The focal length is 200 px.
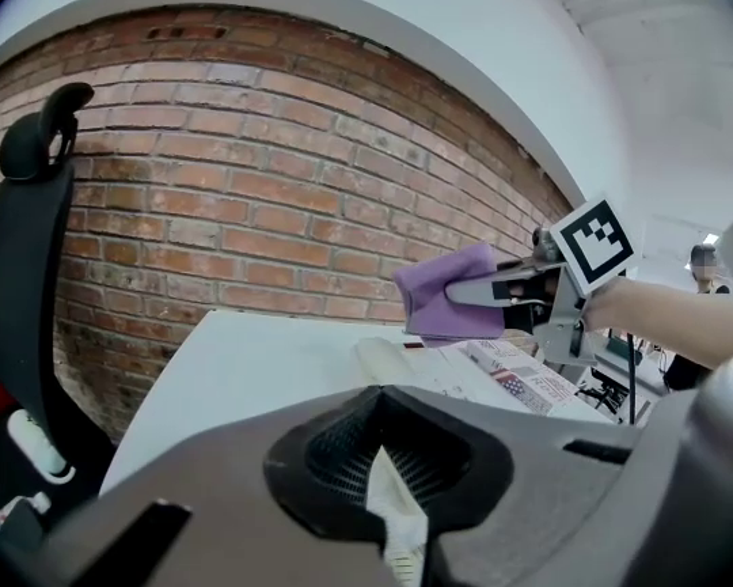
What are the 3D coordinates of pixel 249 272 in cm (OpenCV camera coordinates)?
(-25.4, -4.4, 41.1)

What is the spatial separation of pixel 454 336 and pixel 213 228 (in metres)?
0.476

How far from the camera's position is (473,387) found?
358 millimetres

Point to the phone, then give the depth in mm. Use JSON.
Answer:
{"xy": [380, 360], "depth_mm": 244}

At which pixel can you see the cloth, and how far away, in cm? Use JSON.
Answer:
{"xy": [430, 314], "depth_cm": 24.9}

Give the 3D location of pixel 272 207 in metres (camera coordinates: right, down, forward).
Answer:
(-0.196, -0.177, 0.386)

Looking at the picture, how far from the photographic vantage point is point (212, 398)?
0.207 meters

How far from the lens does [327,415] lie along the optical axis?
0.238ft

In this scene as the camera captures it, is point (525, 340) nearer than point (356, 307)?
No

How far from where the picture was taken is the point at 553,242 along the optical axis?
0.501 feet

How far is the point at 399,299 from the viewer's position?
1.844 feet

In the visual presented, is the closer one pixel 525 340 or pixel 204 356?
pixel 204 356

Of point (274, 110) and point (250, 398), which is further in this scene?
point (274, 110)

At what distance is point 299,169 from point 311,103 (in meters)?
0.152

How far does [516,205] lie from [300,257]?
0.763 m

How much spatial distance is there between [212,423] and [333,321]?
1.165ft

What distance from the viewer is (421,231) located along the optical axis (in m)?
0.519

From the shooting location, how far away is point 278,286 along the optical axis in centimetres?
44.2

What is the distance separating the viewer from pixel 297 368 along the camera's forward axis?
319mm
